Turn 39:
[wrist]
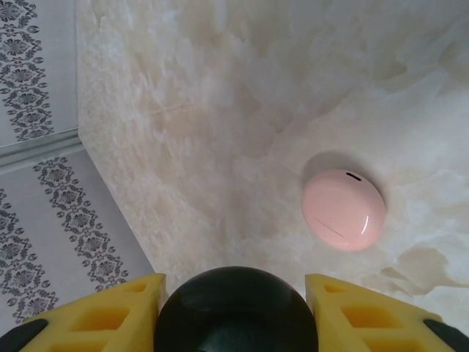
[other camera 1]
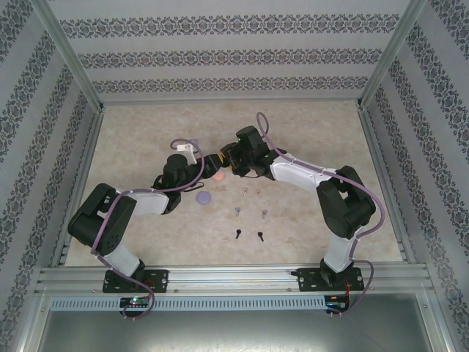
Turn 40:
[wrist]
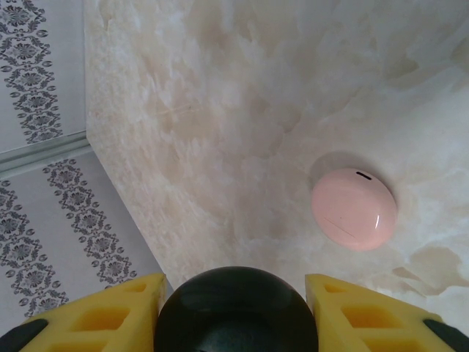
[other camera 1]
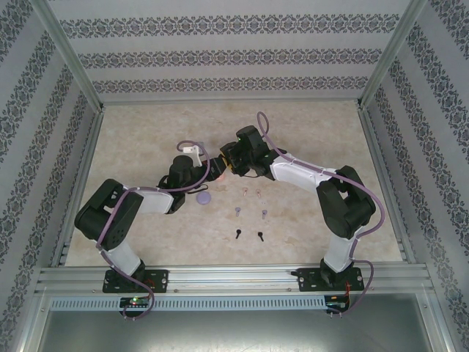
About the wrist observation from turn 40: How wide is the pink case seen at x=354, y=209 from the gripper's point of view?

roughly 49 millimeters

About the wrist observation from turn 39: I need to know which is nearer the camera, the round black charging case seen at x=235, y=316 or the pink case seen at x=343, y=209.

the round black charging case

